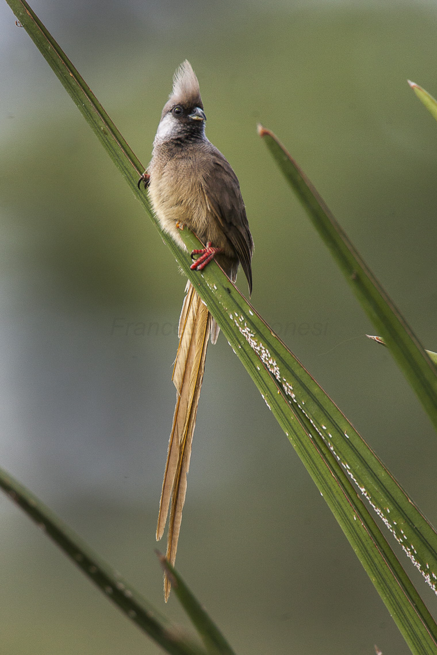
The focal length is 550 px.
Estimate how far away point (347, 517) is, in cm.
19.0
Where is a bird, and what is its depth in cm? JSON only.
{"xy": [225, 240], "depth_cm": 34.6}
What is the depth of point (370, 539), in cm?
18.7
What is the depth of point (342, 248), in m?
0.148
